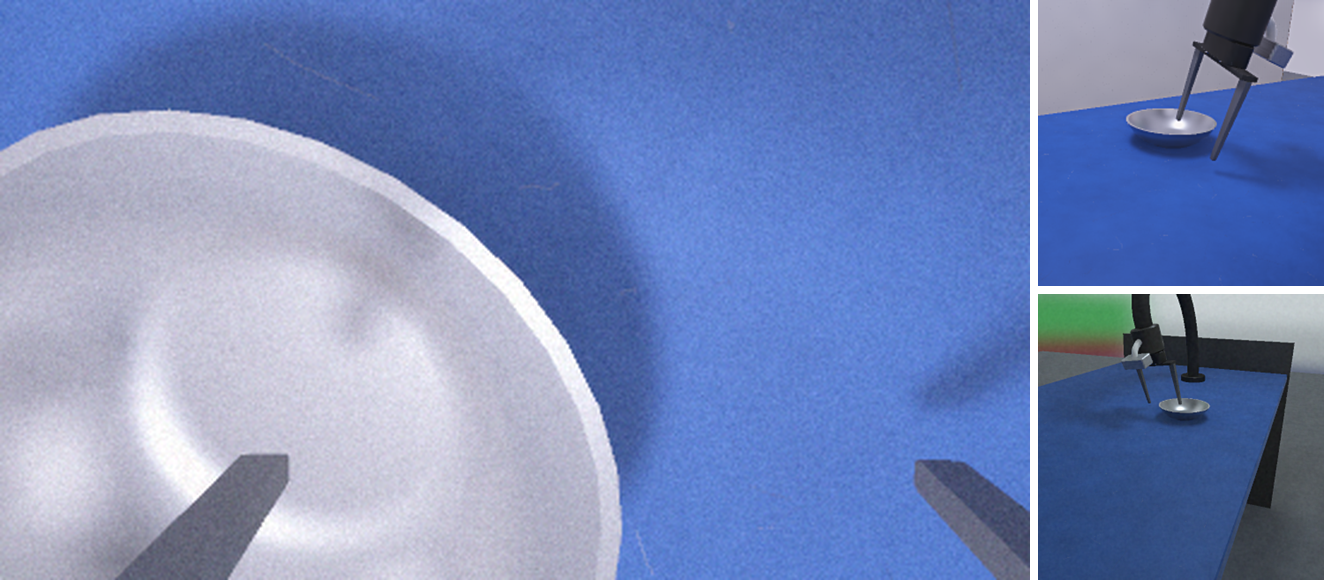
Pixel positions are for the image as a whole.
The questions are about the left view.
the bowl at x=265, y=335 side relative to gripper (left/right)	left
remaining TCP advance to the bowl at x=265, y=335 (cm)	3
